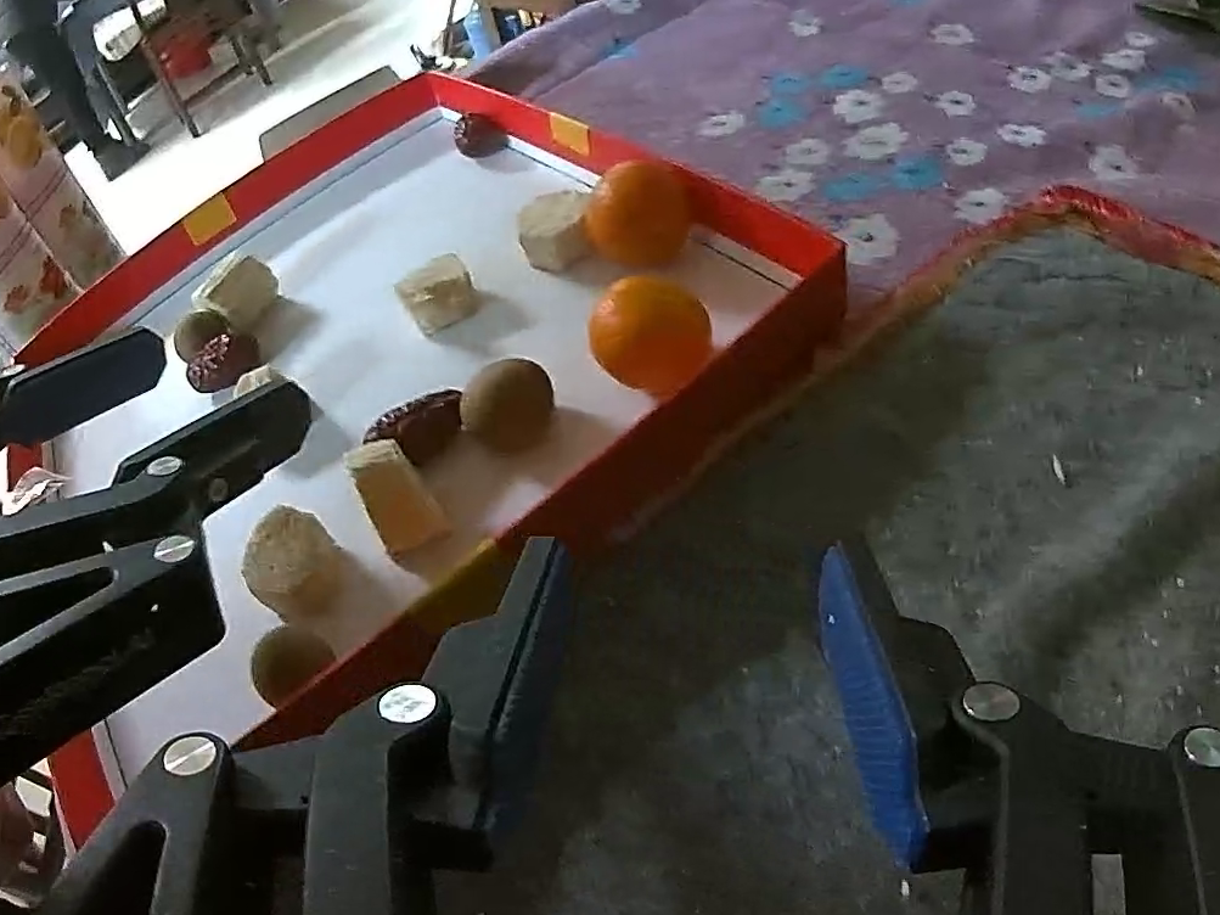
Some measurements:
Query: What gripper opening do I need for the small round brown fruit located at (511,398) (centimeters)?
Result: 2.5 centimeters
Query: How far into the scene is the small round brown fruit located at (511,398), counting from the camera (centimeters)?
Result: 19.5 centimeters
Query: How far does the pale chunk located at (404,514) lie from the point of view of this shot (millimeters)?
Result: 175 millimeters
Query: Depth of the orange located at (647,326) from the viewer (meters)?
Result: 0.196 meters
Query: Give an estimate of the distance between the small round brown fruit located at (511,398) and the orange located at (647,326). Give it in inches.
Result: 1.6 inches
